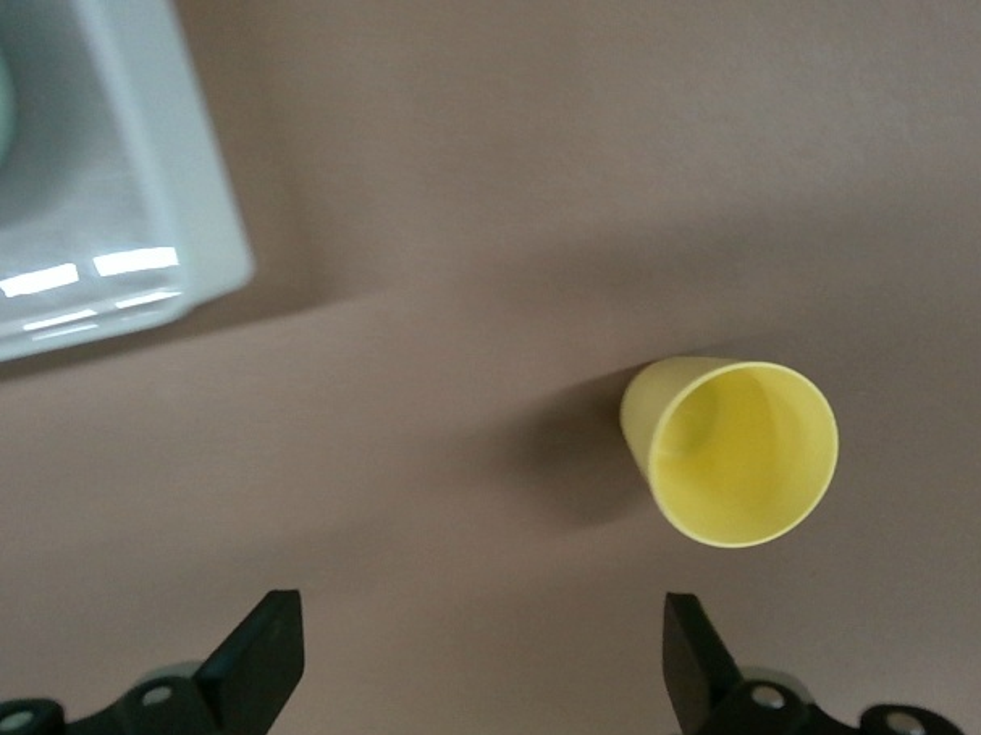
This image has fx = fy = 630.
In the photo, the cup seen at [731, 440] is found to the right of the gripper.
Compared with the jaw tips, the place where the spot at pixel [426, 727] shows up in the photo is lower.
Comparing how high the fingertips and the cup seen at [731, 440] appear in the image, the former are lower.
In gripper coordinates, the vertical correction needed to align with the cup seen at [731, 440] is 2.9 centimetres up.
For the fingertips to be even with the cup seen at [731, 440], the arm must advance 13.5 centimetres.
